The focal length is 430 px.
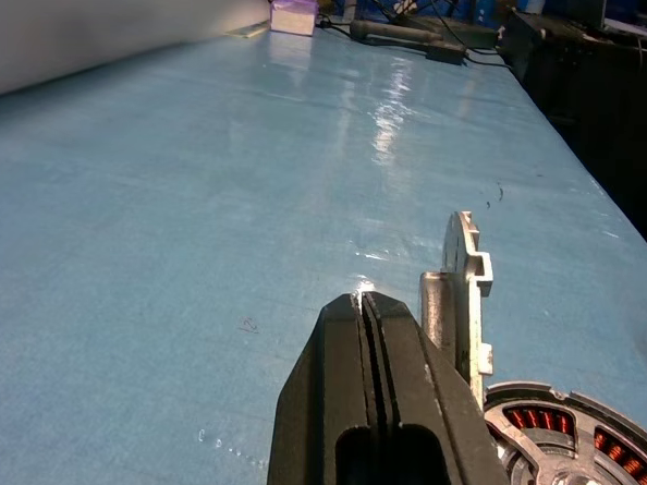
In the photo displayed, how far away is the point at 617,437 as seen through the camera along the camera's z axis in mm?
163

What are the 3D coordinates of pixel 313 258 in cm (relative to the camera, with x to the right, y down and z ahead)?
(-0.7, 1.2, 30.0)

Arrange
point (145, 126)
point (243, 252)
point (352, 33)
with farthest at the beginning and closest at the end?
point (352, 33)
point (145, 126)
point (243, 252)

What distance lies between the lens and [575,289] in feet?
1.006

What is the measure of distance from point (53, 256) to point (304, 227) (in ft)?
0.555

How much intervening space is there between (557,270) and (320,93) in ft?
1.265

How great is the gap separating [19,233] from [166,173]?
12.2 centimetres

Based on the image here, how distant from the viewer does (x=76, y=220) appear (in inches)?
11.84

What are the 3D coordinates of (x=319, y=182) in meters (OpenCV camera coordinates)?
(-0.003, -0.054, 0.387)

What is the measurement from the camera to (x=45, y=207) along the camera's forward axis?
30.8 centimetres

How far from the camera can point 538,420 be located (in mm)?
167

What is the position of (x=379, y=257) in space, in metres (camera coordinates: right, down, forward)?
(0.041, 0.011, 0.312)

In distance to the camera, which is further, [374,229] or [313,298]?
[374,229]

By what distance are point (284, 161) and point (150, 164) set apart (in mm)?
121

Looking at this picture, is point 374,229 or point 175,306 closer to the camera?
point 175,306

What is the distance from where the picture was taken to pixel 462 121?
0.567m

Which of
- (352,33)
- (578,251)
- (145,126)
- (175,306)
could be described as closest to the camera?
(175,306)

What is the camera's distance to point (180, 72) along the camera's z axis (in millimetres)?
580

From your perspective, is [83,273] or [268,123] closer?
[83,273]

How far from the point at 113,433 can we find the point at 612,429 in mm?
205

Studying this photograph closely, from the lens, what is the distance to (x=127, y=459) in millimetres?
175

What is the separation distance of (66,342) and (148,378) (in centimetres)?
5.0

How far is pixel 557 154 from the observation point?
52.9 cm
